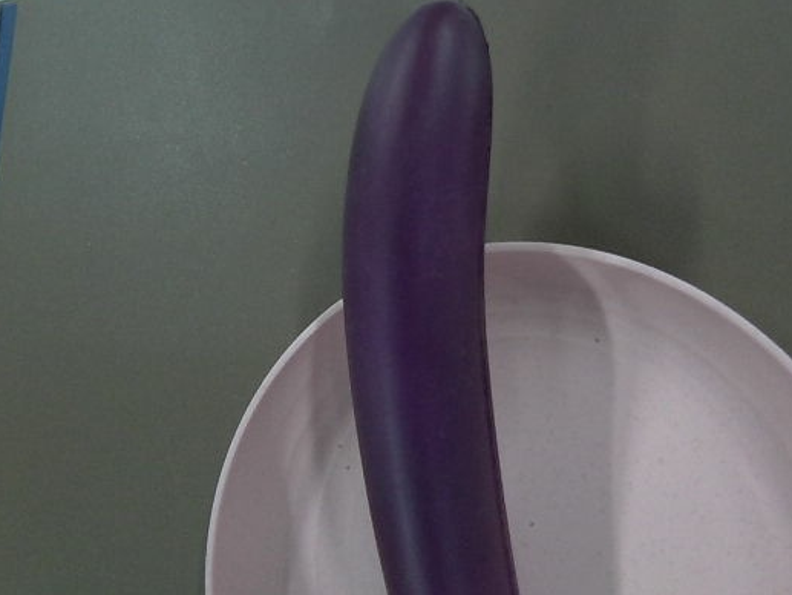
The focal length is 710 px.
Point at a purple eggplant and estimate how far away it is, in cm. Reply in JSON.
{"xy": [420, 152], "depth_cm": 18.7}
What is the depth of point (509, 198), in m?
0.256
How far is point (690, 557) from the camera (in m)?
0.213
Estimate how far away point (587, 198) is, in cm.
24.8
